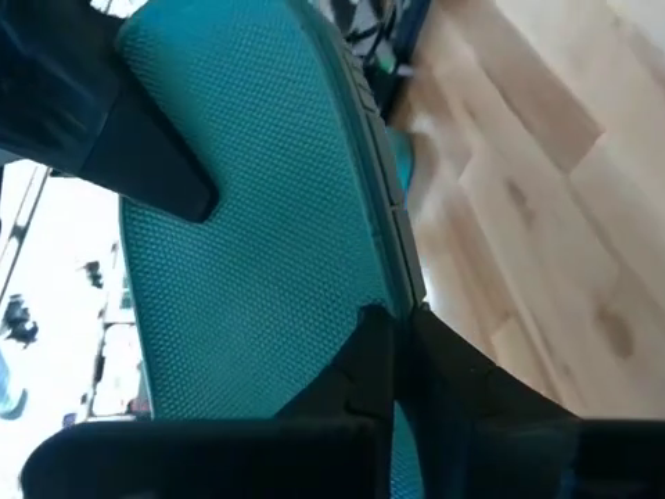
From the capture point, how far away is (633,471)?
3.4 cm

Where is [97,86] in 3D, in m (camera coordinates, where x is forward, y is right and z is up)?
(0.133, -0.067, 0.047)

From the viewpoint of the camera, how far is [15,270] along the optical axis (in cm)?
309.9

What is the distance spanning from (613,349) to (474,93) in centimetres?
25.3

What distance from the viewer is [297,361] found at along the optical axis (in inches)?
5.01

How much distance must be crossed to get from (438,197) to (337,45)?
365 millimetres

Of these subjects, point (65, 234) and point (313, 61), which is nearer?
point (313, 61)

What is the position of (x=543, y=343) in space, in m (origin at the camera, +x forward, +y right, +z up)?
(0.304, 0.149, -0.066)

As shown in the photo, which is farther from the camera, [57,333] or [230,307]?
[57,333]

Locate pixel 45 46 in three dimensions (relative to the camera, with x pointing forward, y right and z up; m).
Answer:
(0.130, -0.080, 0.056)

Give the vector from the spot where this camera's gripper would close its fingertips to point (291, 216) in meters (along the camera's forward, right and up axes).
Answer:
(0.014, -0.029, 0.029)

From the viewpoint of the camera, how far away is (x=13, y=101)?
0.14 m

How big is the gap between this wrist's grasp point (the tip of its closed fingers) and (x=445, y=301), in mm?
344

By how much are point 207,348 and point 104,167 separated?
0.204ft

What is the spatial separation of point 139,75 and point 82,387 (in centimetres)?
351.1

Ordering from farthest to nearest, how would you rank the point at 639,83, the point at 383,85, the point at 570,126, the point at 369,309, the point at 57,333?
the point at 57,333 → the point at 383,85 → the point at 570,126 → the point at 639,83 → the point at 369,309

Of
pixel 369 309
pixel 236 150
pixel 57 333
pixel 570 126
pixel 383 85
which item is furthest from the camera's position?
pixel 57 333

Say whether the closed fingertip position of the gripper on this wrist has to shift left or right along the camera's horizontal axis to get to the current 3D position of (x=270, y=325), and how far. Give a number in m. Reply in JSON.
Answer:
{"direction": "left", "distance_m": 0.036}

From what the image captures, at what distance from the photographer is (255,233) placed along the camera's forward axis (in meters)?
0.13

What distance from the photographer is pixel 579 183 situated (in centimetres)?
27.7

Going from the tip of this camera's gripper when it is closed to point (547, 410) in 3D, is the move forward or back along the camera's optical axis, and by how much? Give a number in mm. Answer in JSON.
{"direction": "back", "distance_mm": 50}

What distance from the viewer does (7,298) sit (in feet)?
10.00

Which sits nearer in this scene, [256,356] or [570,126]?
[256,356]

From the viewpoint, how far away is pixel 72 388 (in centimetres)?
308.1

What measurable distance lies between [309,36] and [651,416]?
0.26 meters

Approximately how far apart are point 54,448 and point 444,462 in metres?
0.06

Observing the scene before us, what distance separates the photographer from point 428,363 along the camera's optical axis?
0.08m
